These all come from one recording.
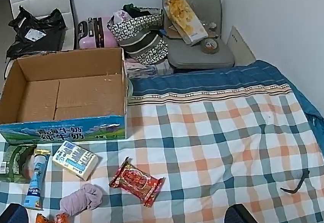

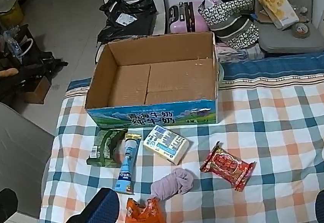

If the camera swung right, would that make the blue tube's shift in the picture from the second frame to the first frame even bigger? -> yes
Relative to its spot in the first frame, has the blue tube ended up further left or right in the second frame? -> right
